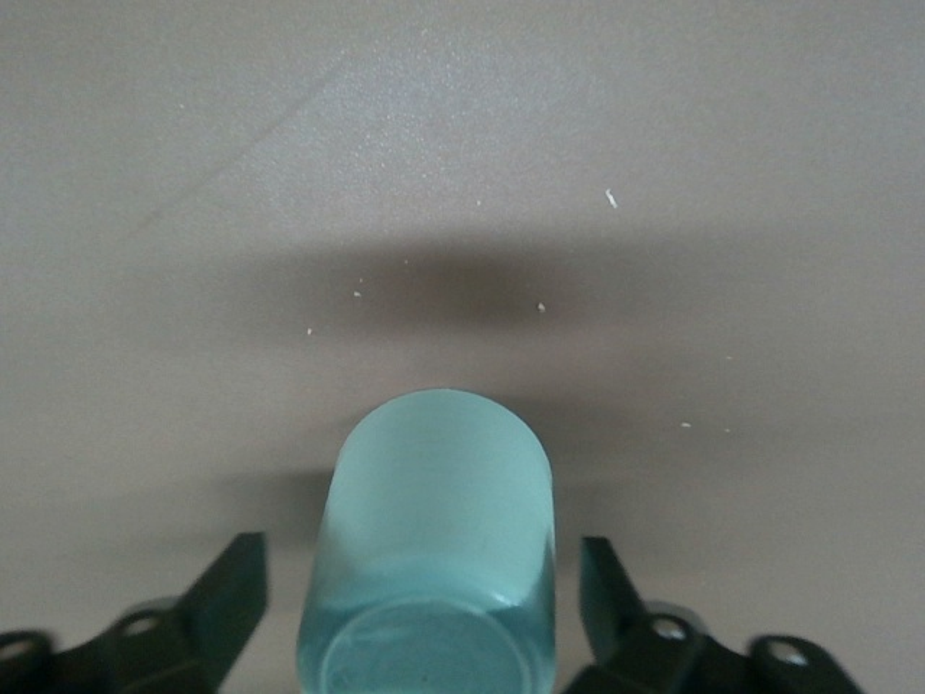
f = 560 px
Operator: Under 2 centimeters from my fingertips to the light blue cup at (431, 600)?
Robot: no
